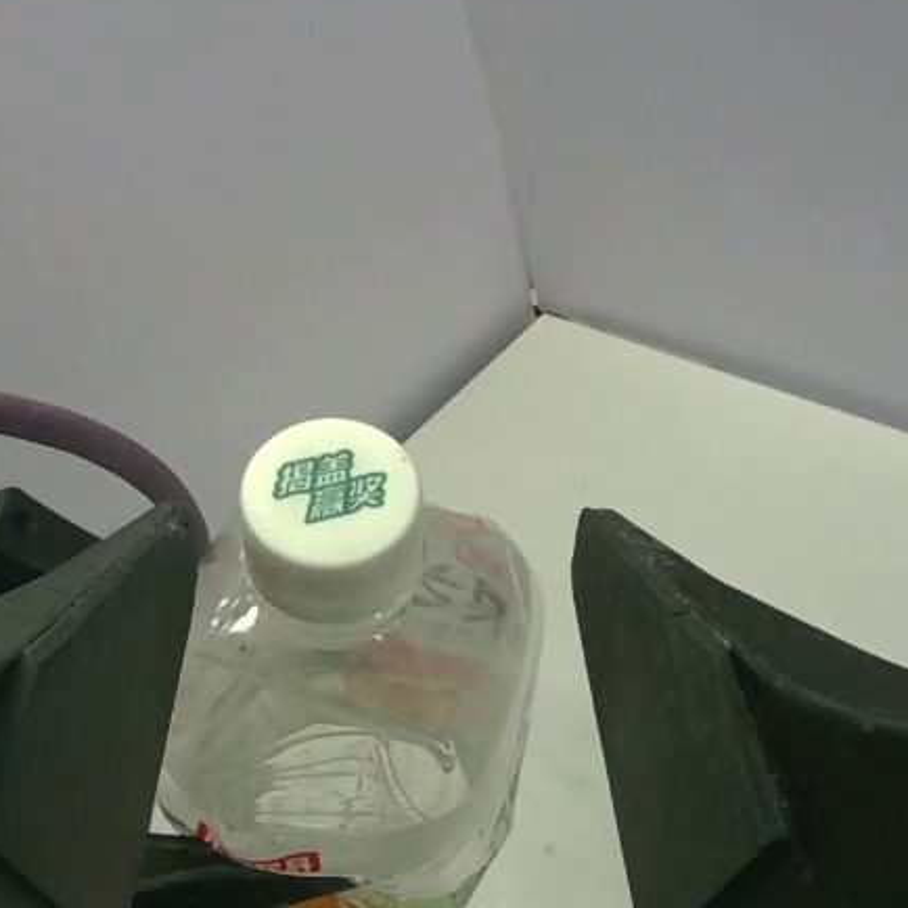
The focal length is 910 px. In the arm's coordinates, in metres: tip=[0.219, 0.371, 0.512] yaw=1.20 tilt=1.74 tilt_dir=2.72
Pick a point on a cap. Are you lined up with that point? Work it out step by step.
Cap: at (329, 488)
Spot straight below the gripper: (380, 516)
Gap right in the picture ~ -0.006 m
Gap up in the picture ~ -0.001 m
Picture right, in the arm's axes = (cos(yaw), sin(yaw)) = (cos(1.20), sin(1.20)) = (0.362, 0.932)
Picture up, in the arm's axes = (-sin(yaw), cos(yaw)) = (-0.932, 0.362)
Move = gap right * picture right + gap up * picture up = -0.006 * (0.362, 0.932) + (-0.001) * (-0.932, 0.362) = (-0.001, -0.006) m
New position = tip + move = (0.219, 0.371) + (-0.001, -0.006) = (0.218, 0.365) m
Distance to move = sqrt((-0.001)**2 + (-0.006)**2) = 0.006 m
Lined up (within 0.02 m)? 0.006 < 0.02, so yes
